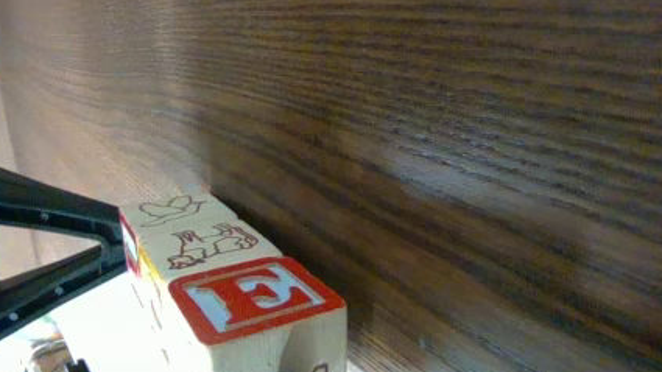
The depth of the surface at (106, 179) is 29 cm.
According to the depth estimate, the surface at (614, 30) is 6 cm from the camera.
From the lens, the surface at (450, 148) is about 9 cm away.
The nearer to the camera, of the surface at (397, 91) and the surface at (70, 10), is the surface at (397, 91).
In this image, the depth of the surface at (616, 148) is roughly 7 cm.
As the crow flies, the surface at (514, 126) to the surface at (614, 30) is 2 cm.
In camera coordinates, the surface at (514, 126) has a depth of 8 cm.
